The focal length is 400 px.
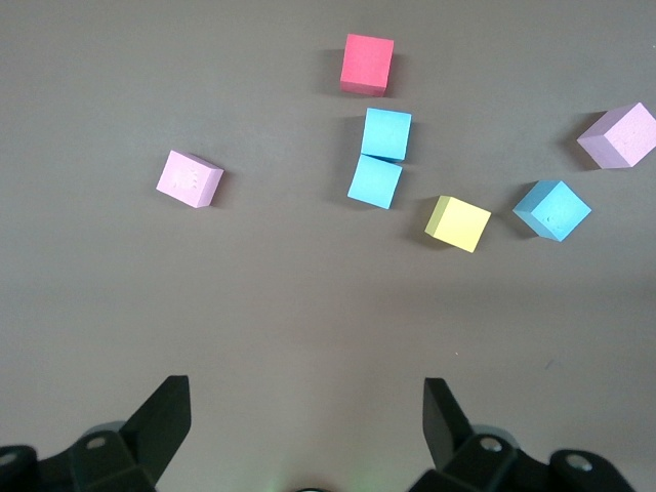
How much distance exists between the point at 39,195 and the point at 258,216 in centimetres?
35.2

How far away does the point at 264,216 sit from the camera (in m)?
0.618

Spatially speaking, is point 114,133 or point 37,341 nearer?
point 114,133

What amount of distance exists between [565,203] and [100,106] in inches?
27.21

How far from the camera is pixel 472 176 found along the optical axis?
0.598m

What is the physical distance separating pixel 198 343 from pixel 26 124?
432 millimetres

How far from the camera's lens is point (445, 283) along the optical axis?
0.627 m

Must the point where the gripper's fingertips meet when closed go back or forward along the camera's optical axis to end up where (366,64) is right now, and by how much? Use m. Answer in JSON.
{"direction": "forward", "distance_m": 0.355}

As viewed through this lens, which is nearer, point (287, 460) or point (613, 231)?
point (613, 231)

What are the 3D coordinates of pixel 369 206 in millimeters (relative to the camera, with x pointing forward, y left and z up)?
(610, -59, 67)

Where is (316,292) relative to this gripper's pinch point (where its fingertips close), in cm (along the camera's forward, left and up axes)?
(47.2, 1.4, -0.5)

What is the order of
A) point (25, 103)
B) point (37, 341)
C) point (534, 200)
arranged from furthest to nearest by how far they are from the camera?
point (37, 341) → point (25, 103) → point (534, 200)

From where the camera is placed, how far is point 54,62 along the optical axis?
0.590 metres

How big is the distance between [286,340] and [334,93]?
1.289 ft

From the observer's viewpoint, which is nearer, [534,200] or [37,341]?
[534,200]

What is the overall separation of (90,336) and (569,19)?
884mm

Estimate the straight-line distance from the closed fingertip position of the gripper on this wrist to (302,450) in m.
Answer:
0.595

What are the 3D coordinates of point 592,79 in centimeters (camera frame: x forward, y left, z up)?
(56.8, -37.8, 24.6)

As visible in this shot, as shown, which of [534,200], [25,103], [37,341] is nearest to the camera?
[534,200]

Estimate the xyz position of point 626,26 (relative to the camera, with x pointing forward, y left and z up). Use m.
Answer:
(0.555, -0.415, 0.314)

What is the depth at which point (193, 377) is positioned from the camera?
2.196 feet

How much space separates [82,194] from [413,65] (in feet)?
1.788

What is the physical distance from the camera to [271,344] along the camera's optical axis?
65.4cm

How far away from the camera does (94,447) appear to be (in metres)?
0.102

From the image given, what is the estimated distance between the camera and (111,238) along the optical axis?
0.633m

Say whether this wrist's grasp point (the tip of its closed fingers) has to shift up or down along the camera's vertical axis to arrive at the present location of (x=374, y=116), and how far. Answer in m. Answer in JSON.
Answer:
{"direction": "up", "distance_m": 0.241}

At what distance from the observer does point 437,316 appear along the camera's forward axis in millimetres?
636
